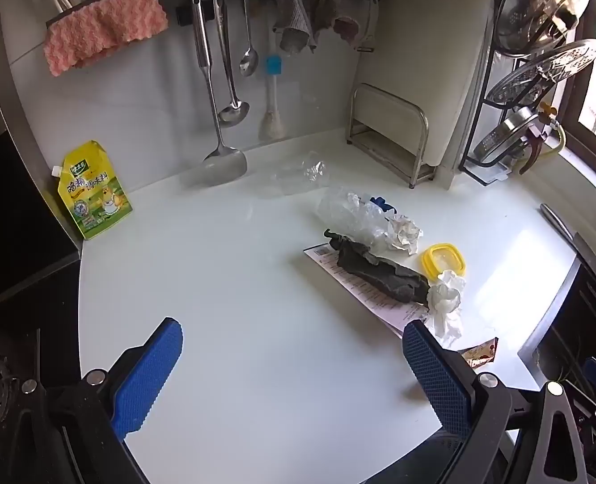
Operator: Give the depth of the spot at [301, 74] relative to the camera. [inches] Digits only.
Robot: 19.2
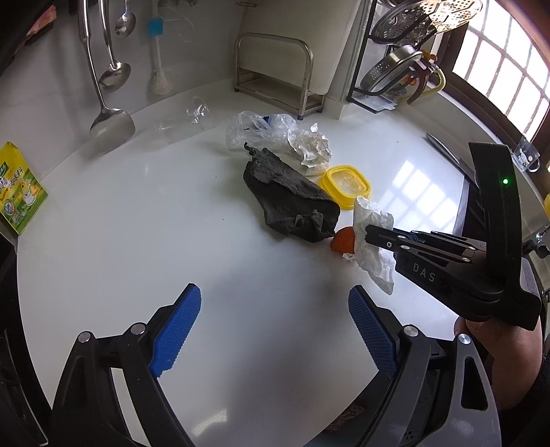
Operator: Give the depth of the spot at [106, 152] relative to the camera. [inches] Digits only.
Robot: 12.2
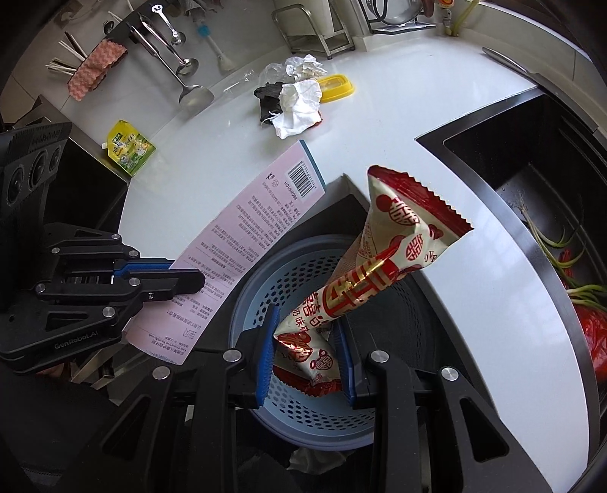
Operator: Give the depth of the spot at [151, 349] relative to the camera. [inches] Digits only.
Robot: 5.4
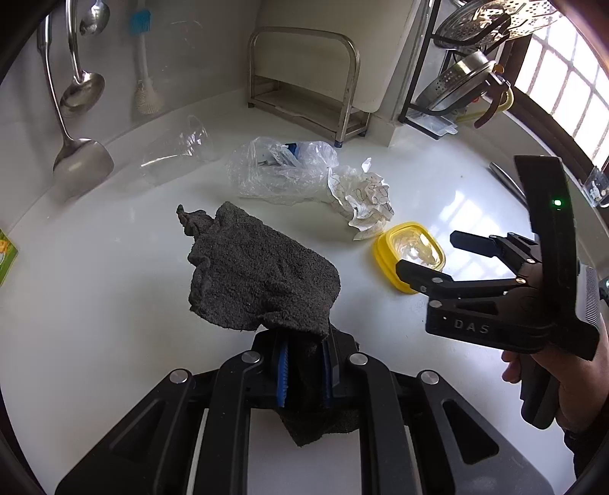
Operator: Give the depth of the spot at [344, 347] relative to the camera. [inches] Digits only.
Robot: 3.4
